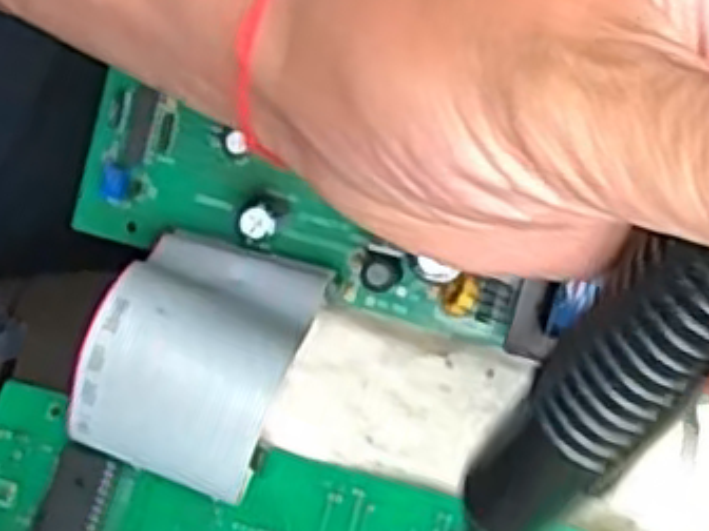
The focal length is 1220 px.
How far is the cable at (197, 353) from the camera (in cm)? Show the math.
Edges: (234, 247), (137, 470)
True span ≈ 6.7 cm
Apparent span = √((234 − 137)² + (470 − 247)²) = 243 px
Distance = focal length × true span / apparent span = 1220 × 6.7 / 243 = 33.6 cm
